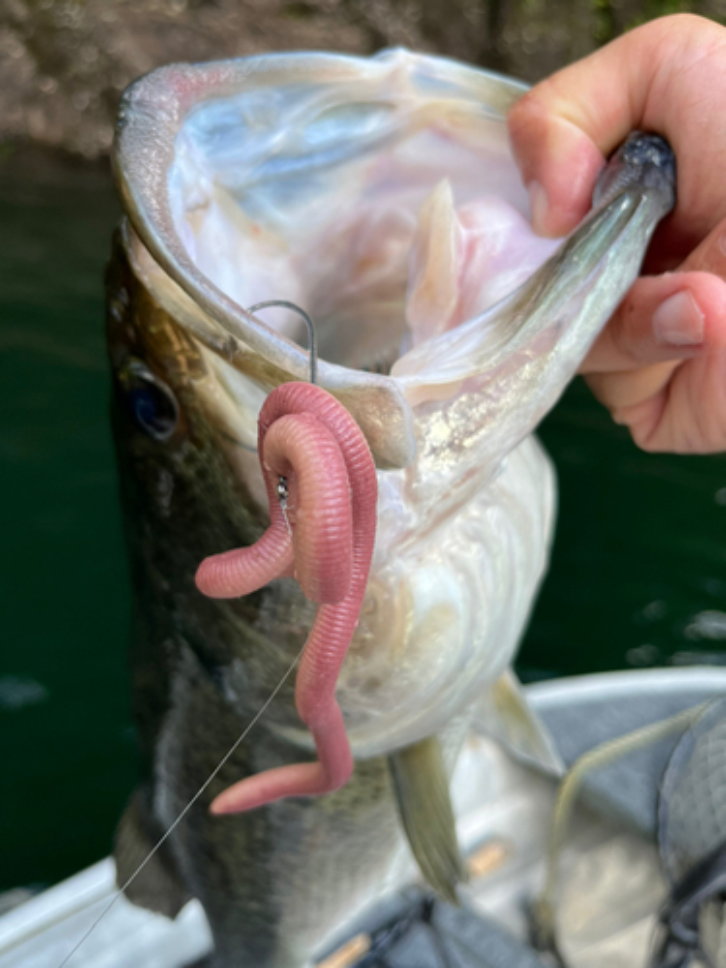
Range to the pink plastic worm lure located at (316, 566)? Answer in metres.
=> About 0.243 m
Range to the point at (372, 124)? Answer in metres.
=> About 0.362 m
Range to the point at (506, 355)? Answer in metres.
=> About 0.305 m
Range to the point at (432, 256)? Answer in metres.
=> About 0.343 m
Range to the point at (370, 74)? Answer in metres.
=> About 0.349 m
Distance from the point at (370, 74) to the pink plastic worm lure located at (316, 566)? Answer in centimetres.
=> About 17.1 cm
